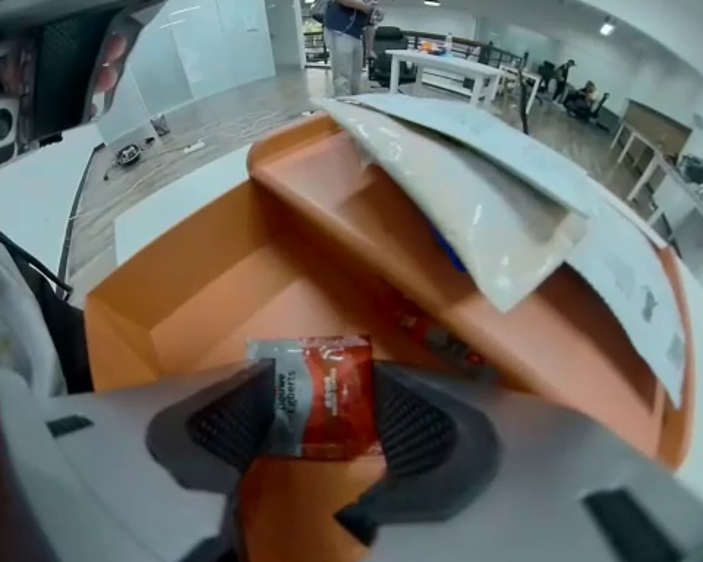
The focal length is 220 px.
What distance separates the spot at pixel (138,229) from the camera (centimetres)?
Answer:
About 16.6 centimetres.
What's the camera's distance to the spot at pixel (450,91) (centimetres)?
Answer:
288.2 centimetres from the camera.
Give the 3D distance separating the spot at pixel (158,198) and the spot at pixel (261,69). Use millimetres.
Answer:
Roughly 5927 millimetres in a straight line.
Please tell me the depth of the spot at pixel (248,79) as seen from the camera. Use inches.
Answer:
Its depth is about 133.8 inches.
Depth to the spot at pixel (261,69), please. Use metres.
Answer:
Approximately 3.410 metres.
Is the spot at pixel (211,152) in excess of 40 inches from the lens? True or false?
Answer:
True
